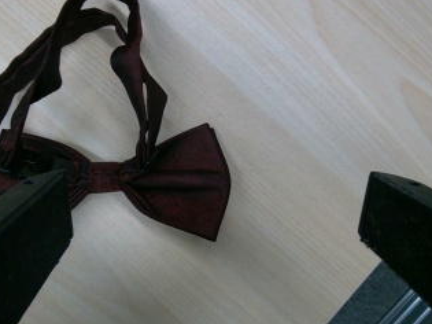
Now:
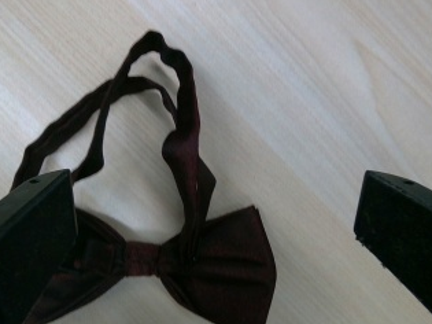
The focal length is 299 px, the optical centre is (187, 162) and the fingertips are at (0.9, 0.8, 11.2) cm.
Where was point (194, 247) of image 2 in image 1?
[148, 154]
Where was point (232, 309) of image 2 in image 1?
[190, 212]
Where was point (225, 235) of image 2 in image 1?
[181, 150]
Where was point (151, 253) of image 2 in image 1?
[113, 167]
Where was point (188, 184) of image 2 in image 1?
[136, 88]
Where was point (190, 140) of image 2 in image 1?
[133, 47]
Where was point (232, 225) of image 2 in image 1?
[187, 142]
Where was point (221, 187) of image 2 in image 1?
[177, 111]
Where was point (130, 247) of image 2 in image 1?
[94, 165]
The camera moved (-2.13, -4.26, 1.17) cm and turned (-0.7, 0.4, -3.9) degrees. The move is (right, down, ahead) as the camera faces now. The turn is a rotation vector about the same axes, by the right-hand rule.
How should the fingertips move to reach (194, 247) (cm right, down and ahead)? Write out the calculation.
In image 1: (148, 154)
Lens distortion: small
Without the rotation = (148, 154) rotated by (0.7, -0.4, 3.9) degrees = (147, 148)
Parallax in y = 148 − 247 = -99 px
Pixels from centre = 148 − 162 = -14 px
Depth = (focal length × move down − pixels from centre × move ahead) / parallax = (299 × (-4.26) − (-14) × 1.17) / (-99) = (-1273.74 − (-16.38)) / (-99) = -1257.36 / (-99) = 12.7 cm
Right of the camera = (x − centre x) × depth / focal length = (194 − 187) × 12.7 / 299 = 0.3 cm
Down from the camera = (y − centre y) × depth / focal length = (247 − 162) × 12.7 / 299 = 3.6 cm
From the fingertips = (right, down, depth) − fingertips = (0.3, 3.6, 12.7) − (0.9, 0.8, 11.2) = (-0.6, 2.8, 1.5) cm
Would the fingertips close on that exact spot? no
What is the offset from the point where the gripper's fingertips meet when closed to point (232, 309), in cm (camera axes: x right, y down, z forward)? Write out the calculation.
In image 1: (190, 212)
Lens distortion: small
Without the rotation = (190, 212) rotated by (0.7, -0.4, 3.9) degrees = (185, 208)
Parallax in y = 208 − 309 = -101 px
Pixels from centre = 208 − 162 = 46 px
Depth = (focal length × move down − pixels from centre × move ahead) / parallax = (299 × (-4.26) − 46 × 1.17) / (-101) = (-1273.74 − 53.82) / (-101) = -1327.56 / (-101) = 13.1 cm
Right of the camera = (x − centre x) × depth / focal length = (232 − 187) × 13.1 / 299 = 2.0 cm
Down from the camera = (y − centre y) × depth / focal length = (309 − 162) × 13.1 / 299 = 6.4 cm
From the fingertips = (right, down, depth) − fingertips = (2.0, 6.4, 13.1) − (0.9, 0.8, 11.2) = (1.1, 5.6, 1.9) cm
Would the fingertips close on that exact spot? no
